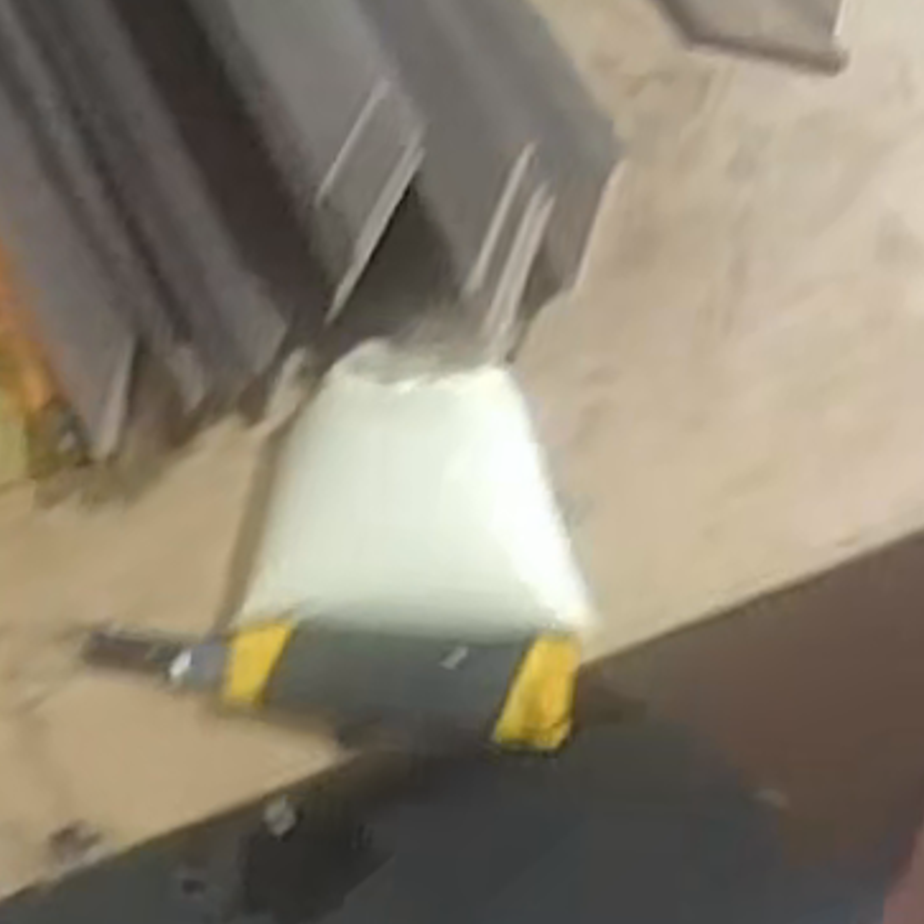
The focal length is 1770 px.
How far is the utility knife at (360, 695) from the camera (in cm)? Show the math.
Opposite edges: (85, 666), (578, 695)
Real size across the view: about 18.1 cm
Size in pixels = sqrt((578 - 85)^2 + (695 - 666)^2) = 494 px
Distance from the camera = focal length * real size / size in pixels = 1770 * 18.1 / 494 = 64.9 cm
